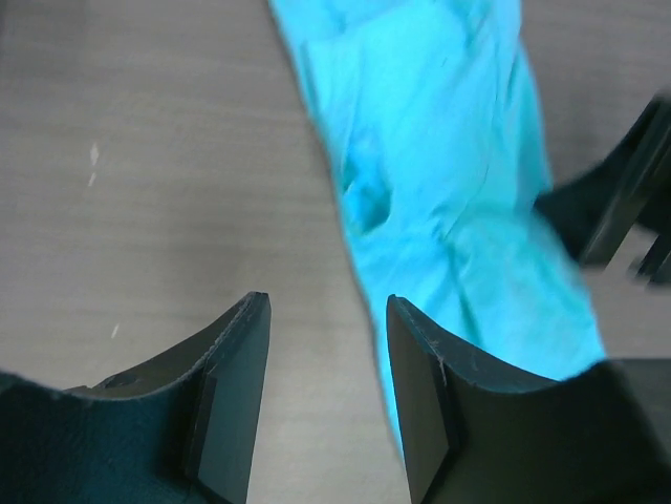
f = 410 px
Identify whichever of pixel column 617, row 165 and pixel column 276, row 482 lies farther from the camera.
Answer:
Pixel column 276, row 482 is deeper.
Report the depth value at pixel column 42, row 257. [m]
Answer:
Maybe 0.263 meters.
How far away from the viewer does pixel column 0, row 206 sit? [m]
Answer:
Looks like 0.261 meters.
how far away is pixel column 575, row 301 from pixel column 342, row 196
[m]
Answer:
Close to 0.187 meters.
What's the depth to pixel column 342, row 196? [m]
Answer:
0.291 meters.
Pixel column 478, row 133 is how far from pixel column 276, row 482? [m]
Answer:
approx 0.285 meters
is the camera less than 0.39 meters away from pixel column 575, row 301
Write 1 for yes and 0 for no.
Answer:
1
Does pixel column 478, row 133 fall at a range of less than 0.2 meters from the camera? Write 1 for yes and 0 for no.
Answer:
0
